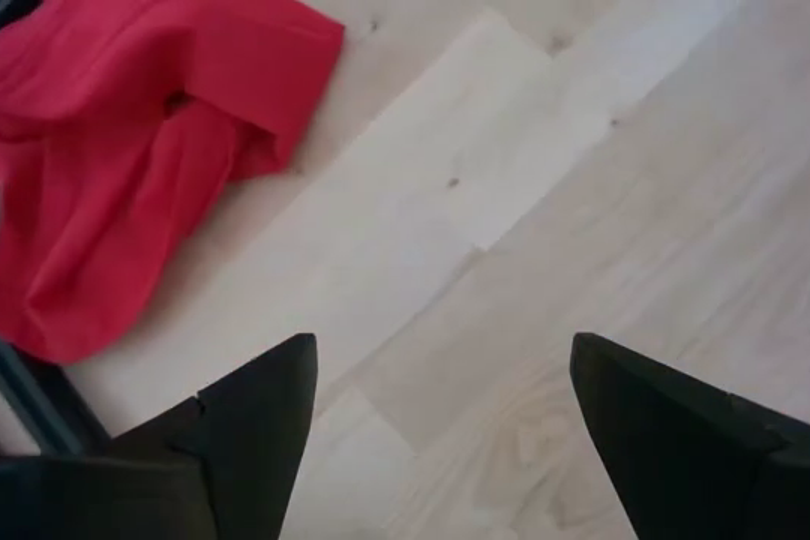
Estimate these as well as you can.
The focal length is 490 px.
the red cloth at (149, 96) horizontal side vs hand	left
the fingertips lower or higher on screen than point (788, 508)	higher
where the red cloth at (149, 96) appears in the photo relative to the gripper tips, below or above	above
